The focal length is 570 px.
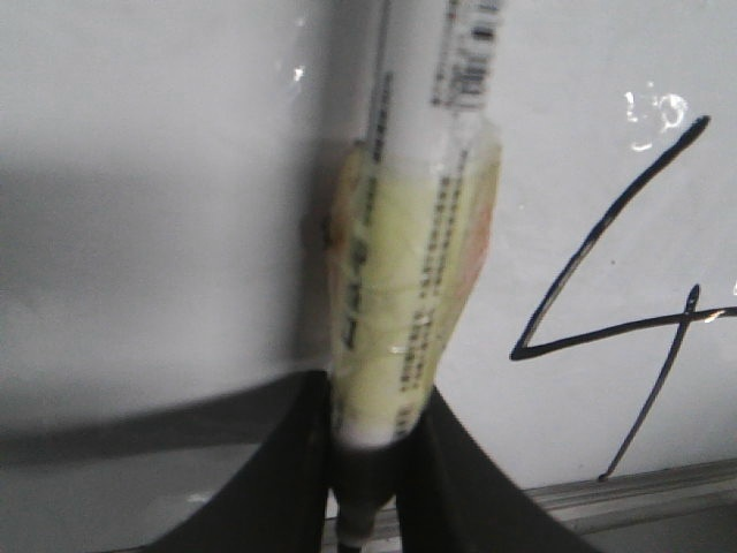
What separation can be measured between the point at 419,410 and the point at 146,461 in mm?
66

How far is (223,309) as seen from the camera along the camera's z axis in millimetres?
110

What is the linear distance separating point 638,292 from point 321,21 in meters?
0.105

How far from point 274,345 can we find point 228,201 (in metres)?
0.033

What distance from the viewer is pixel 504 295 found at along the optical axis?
0.131 meters

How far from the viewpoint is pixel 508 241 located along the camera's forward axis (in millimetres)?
123

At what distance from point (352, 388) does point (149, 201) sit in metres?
0.046

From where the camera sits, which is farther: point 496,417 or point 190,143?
point 496,417

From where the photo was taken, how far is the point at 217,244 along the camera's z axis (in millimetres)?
103

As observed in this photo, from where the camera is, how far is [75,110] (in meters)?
0.085

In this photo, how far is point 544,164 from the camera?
116 millimetres

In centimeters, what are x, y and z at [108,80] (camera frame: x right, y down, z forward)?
(-3.8, -2.6, 8.5)

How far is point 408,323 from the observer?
0.081 metres

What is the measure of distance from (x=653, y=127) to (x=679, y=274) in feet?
0.150

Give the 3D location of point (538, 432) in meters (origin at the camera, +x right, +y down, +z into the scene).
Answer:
(0.048, 0.050, 0.160)

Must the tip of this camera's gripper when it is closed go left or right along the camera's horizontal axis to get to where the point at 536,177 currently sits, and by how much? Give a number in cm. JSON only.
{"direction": "right", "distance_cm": 3.5}

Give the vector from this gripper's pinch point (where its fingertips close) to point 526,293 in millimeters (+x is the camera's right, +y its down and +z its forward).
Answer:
(37, -24, 16)

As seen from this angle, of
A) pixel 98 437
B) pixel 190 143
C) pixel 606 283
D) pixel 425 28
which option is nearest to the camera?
pixel 425 28

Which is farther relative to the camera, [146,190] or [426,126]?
[146,190]

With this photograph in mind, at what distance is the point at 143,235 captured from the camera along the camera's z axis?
0.098 metres

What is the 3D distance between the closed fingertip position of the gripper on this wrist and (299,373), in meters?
0.016

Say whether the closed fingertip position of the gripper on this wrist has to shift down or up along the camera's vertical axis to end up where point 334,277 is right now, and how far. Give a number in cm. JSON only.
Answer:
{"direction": "up", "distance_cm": 2.9}

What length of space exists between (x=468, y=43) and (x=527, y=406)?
111mm

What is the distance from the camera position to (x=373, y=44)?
0.290 ft

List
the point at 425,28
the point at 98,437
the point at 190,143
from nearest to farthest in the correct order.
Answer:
the point at 425,28 < the point at 190,143 < the point at 98,437

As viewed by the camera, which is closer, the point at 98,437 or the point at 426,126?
the point at 426,126

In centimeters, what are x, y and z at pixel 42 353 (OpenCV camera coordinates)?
(-5.9, 1.8, 10.4)
